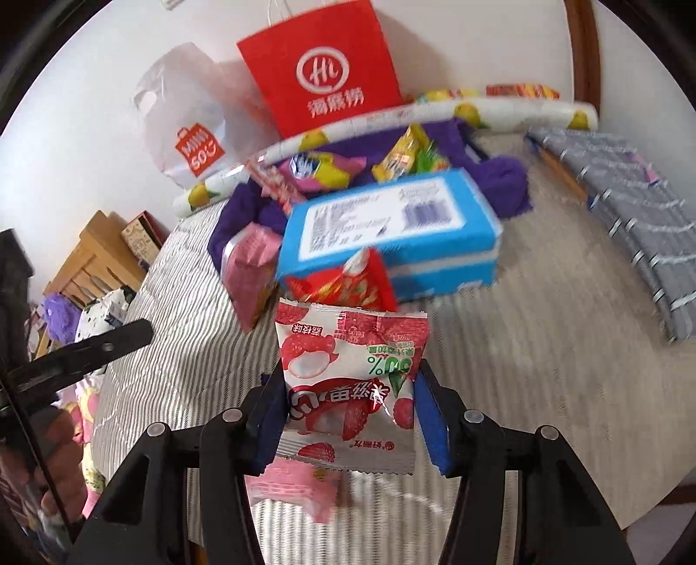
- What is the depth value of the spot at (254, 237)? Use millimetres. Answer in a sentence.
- The z-distance from the camera to the spot at (254, 237) is 226 millimetres.
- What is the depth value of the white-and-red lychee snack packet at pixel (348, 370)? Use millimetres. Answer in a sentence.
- The z-distance from the camera to the white-and-red lychee snack packet at pixel (348, 370) is 101 millimetres.
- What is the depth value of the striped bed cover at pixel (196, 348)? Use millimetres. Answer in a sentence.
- The z-distance from the camera to the striped bed cover at pixel (196, 348) is 239 millimetres.
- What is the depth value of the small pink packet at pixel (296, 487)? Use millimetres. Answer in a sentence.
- The z-distance from the camera to the small pink packet at pixel (296, 487) is 121 millimetres.
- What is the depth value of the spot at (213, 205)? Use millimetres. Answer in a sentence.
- The z-distance from the camera to the spot at (213, 205) is 458 millimetres.
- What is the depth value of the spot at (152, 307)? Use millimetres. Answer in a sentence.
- The z-distance from the camera to the spot at (152, 307) is 325 millimetres.
